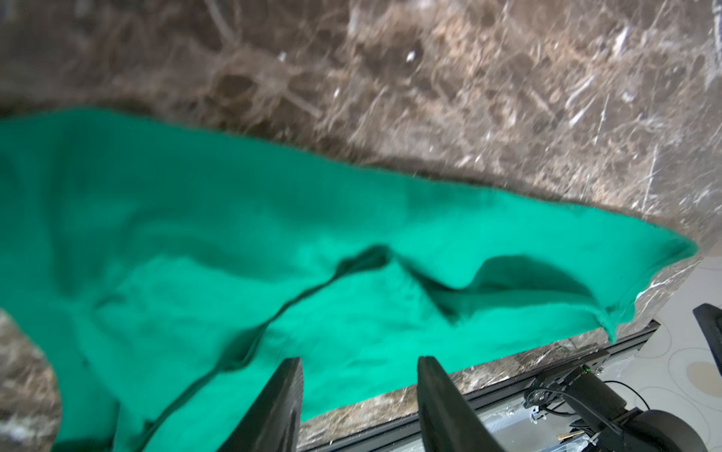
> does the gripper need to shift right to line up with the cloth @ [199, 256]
No
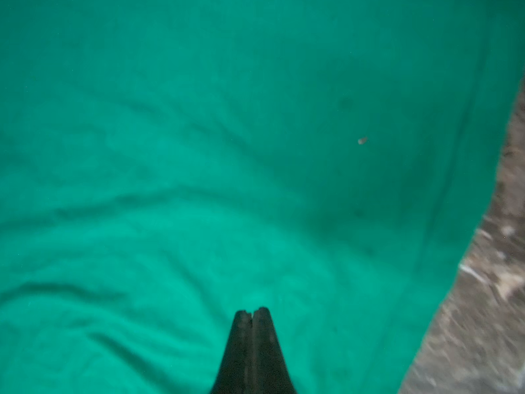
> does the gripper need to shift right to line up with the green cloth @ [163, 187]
No
